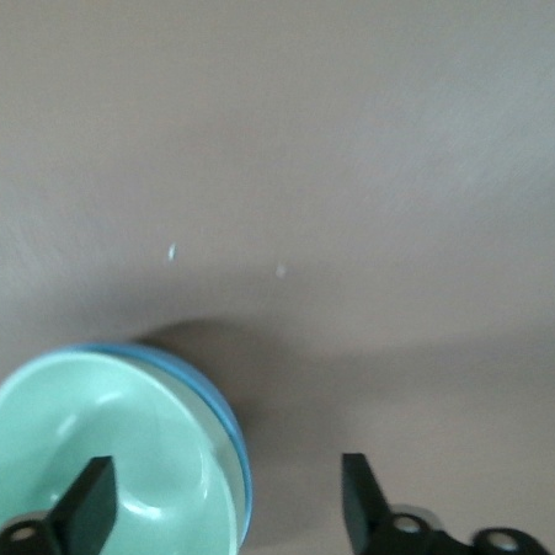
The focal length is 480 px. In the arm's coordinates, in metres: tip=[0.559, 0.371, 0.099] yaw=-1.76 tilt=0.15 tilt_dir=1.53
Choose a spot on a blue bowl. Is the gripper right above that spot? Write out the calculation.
Blue bowl: pixel (229, 420)
Spot straight below the gripper: (264, 383)
Gap right in the picture ≈ -0.008 m
Gap up in the picture ≈ 0.001 m
Picture right, in the arm's axes = (cos(yaw), sin(yaw)) = (cos(-1.76), sin(-1.76)) = (-0.188, -0.982)
Picture up, in the arm's axes = (-sin(yaw), cos(yaw)) = (0.982, -0.188)
Move = gap right × picture right + gap up × picture up = -0.008 × (-0.188, -0.982) + 0.001 × (0.982, -0.188) = (0.002, 0.008) m
New position = tip + move = (0.559, 0.371) + (0.002, 0.008) = (0.561, 0.379) m
Distance to move = √(0.002² + 0.008²) = 0.008 m
Lined up (within 0.02 m)? 0.008 < 0.02, so yes
